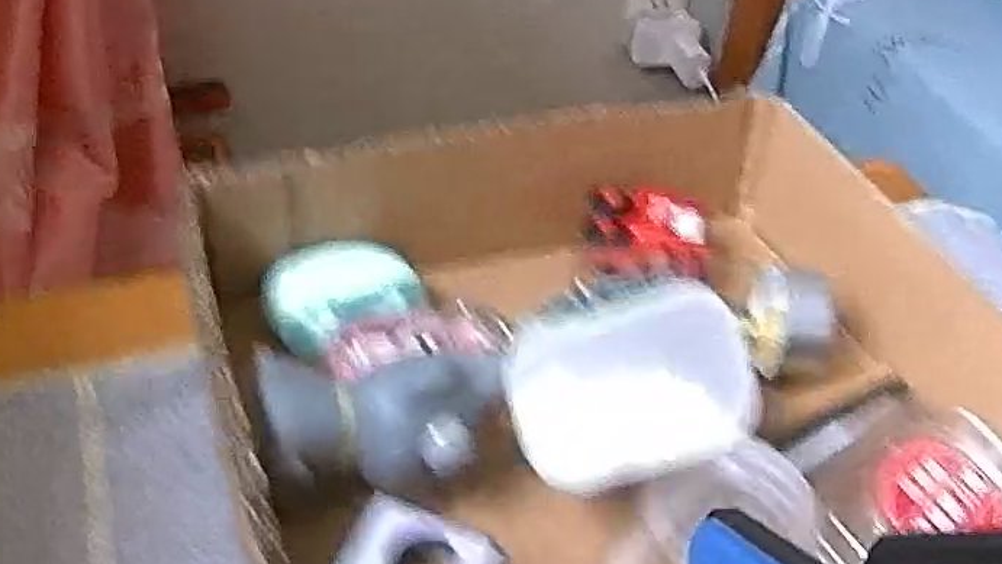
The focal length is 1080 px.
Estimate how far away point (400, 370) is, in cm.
31.0
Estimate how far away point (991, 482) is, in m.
0.282
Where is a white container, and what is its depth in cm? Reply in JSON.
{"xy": [628, 390], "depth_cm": 27.5}
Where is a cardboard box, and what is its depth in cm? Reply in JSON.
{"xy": [483, 208], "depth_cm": 42.4}
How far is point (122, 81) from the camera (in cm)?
92.0
